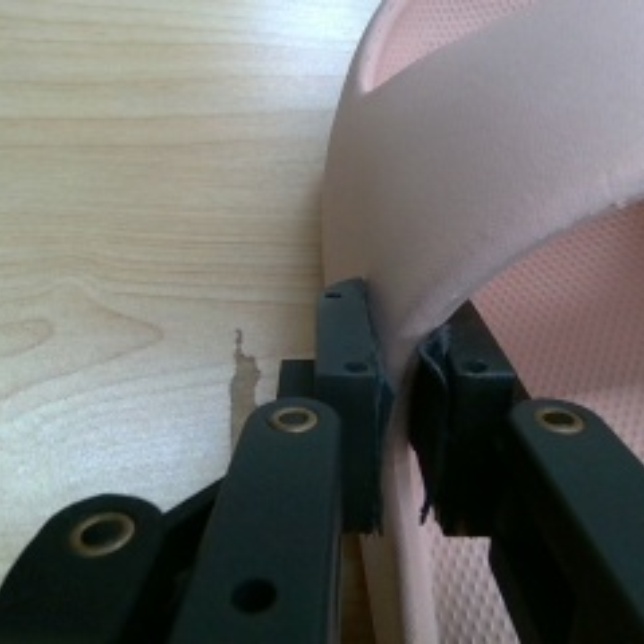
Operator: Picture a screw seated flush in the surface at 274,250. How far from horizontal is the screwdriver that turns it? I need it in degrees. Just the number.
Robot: 90
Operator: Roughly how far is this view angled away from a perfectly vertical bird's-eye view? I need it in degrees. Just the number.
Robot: 27
